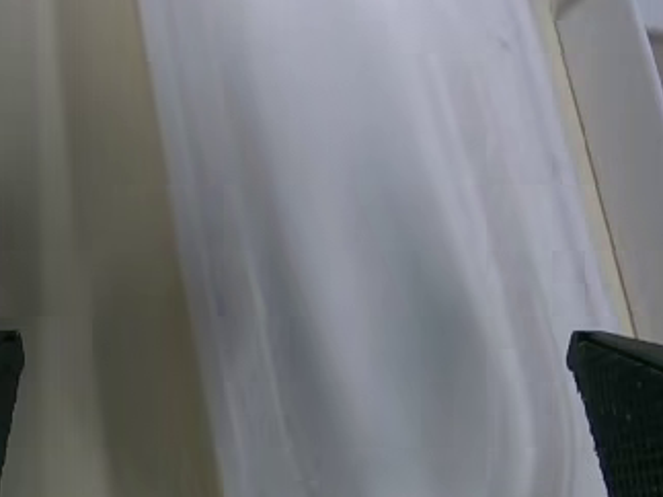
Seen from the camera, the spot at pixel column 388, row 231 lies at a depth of 7 inches.
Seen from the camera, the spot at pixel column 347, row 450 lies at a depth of 6 inches.
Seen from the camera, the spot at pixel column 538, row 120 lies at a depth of 8 inches.
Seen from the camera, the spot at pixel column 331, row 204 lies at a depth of 6 inches.
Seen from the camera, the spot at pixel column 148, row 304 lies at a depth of 5 inches.
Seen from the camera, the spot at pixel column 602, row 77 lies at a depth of 8 inches.
